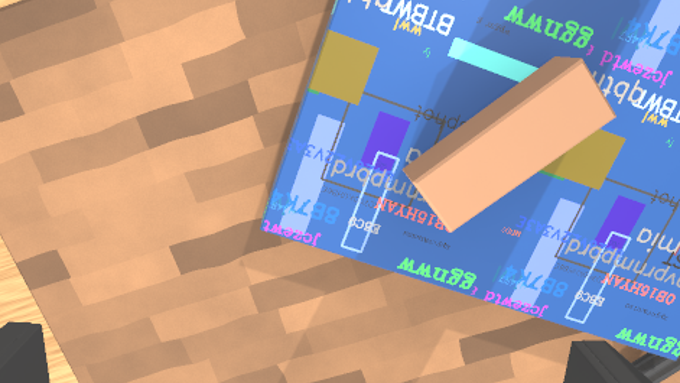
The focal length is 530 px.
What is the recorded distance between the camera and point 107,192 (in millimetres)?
263

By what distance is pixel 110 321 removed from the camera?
28.3 cm

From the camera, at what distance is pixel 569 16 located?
23.5 cm

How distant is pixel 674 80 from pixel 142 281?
0.903 feet

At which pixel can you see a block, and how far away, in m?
[510,140], 0.222 m

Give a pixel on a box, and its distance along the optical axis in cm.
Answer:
[591,213], 26.2 cm

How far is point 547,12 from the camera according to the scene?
0.234 meters

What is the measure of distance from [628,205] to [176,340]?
0.243m

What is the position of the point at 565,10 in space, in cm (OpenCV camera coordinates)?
(9.6, -7.7, 23.4)

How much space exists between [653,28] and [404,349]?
0.198 metres

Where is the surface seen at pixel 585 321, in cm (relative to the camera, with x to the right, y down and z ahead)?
(12.5, 6.7, 27.8)

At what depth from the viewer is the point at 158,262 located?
0.275 meters

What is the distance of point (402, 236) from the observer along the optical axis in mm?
257

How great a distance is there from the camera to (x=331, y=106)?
0.777ft

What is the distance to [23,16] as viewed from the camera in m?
0.237
